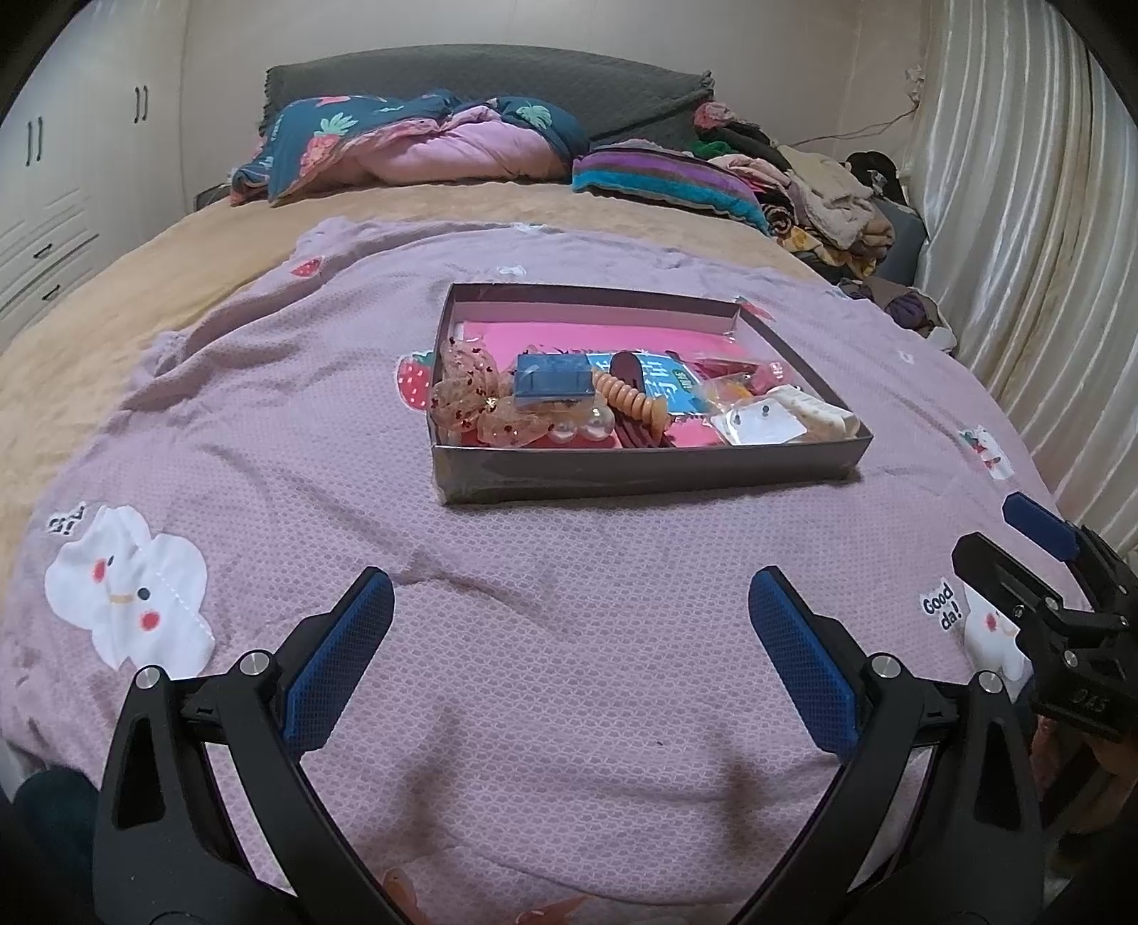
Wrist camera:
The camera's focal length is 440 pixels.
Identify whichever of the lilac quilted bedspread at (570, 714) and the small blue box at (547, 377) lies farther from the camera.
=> the small blue box
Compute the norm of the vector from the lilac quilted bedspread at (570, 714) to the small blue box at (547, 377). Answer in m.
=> That's roughly 0.167 m.
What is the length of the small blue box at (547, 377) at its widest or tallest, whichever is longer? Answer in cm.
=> 4.2 cm end to end.
